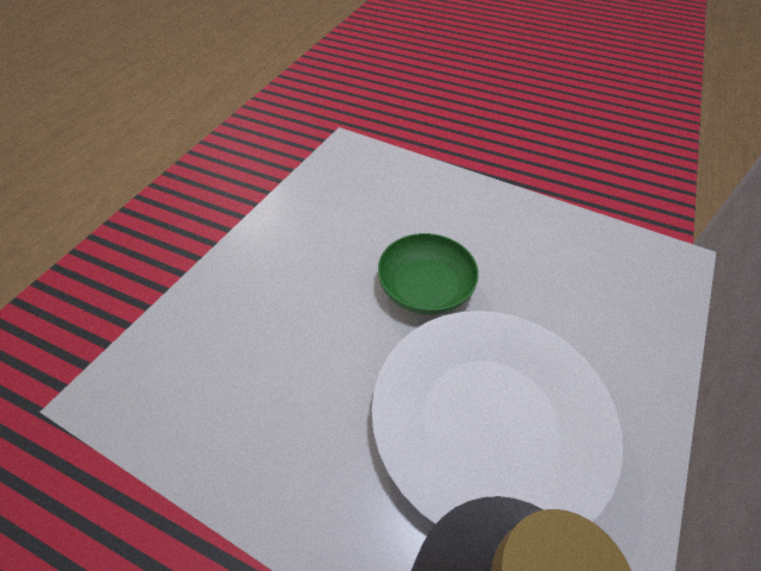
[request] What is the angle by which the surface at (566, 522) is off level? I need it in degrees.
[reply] 0°.
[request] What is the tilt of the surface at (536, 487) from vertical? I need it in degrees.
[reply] 64°.
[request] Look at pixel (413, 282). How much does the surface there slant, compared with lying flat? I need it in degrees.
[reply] 0°.
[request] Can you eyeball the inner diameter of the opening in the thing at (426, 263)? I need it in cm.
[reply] 8 cm.
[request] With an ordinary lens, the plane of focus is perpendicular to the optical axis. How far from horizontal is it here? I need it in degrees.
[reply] 39°.
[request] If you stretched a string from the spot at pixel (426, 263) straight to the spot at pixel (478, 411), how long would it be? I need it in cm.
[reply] 14 cm.
